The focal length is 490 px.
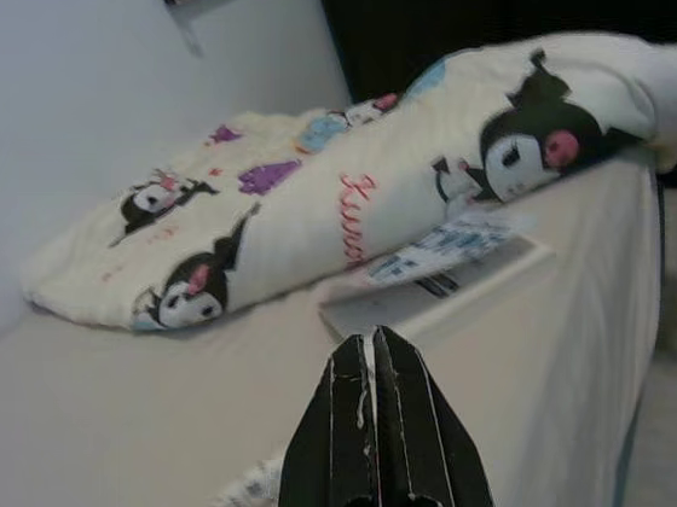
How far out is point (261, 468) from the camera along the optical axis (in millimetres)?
347

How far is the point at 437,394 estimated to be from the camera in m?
0.083

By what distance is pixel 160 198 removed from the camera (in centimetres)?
92.0

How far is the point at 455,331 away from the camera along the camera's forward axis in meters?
0.415

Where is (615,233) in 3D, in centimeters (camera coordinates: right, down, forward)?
(27.4, -1.9, 48.9)

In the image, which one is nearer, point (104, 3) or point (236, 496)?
point (236, 496)

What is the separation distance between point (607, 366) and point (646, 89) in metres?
0.318

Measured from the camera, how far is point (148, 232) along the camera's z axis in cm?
83.2

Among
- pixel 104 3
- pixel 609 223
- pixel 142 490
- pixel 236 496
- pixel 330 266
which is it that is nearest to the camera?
pixel 236 496

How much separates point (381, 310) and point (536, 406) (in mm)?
165

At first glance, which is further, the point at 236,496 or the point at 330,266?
the point at 330,266

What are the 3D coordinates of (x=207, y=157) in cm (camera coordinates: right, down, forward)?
(-26.6, -19.4, 100.7)

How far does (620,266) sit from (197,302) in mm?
447

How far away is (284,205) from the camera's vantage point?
1.863 feet

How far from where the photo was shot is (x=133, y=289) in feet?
2.189

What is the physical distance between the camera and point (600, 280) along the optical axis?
43.5 centimetres

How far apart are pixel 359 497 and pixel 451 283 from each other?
0.399 meters

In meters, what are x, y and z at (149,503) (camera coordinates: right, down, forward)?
(-0.149, 0.198, 0.381)

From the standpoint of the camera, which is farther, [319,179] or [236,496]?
[319,179]

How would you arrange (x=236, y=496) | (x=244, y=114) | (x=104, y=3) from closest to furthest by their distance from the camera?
(x=236, y=496)
(x=104, y=3)
(x=244, y=114)

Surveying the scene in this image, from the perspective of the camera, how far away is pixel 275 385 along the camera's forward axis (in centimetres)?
45.2

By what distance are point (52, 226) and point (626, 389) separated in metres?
0.897

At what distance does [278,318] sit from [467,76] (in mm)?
402
